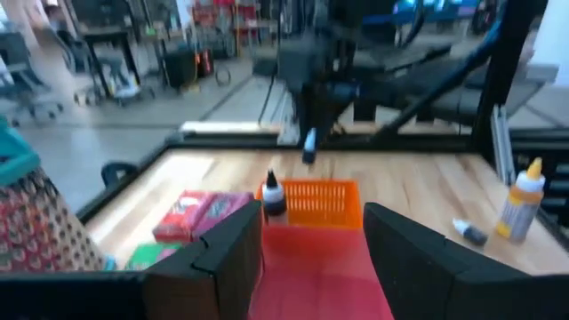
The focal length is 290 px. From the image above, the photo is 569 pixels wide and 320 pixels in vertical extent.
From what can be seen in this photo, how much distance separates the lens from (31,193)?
0.293 meters

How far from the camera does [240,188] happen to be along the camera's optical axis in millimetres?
556

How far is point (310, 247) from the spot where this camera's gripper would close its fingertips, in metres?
0.268

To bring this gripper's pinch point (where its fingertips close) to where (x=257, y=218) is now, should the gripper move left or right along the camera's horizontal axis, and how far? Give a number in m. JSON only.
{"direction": "left", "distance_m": 0.019}

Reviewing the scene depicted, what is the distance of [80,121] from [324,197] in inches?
154.91

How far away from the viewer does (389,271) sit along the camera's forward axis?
0.278ft

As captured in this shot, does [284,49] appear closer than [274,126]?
Yes

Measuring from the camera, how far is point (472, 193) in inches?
19.60

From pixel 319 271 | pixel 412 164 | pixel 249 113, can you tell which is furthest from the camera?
pixel 249 113

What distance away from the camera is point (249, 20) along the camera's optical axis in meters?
4.456

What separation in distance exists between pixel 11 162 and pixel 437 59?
3.740 ft

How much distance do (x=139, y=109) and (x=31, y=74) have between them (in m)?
1.482

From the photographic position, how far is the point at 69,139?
2.969 meters

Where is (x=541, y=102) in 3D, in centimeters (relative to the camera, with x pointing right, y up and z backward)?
(265.4, 62.6, -296.5)

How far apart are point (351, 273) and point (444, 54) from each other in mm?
1005

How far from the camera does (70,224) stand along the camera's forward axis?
0.337 m

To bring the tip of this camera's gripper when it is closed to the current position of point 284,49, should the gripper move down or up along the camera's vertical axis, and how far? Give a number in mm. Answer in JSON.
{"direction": "up", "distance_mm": 133}

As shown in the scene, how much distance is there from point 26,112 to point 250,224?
16.193ft

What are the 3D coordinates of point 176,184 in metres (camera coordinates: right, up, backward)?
(-0.224, -0.044, -0.583)

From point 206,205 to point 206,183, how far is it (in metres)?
0.284

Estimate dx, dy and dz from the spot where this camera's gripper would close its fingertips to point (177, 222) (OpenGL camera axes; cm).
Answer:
(-11.8, -4.0, -17.3)

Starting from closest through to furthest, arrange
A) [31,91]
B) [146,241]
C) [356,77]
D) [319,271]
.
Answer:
[356,77], [319,271], [146,241], [31,91]

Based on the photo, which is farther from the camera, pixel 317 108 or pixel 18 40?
pixel 18 40

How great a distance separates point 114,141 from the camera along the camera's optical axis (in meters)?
2.831

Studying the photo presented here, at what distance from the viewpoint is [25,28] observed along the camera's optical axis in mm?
3908

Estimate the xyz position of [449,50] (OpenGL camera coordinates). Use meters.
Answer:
(0.611, 0.423, -1.073)
